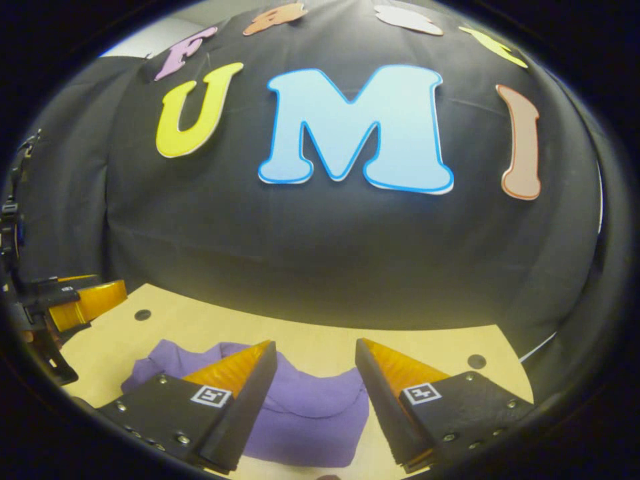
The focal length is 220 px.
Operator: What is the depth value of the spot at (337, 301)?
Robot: About 43.1 centimetres
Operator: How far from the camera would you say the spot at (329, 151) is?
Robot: About 34.2 centimetres
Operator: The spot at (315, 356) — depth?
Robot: About 36.4 centimetres
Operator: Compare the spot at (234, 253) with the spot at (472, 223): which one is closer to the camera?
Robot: The spot at (472, 223)
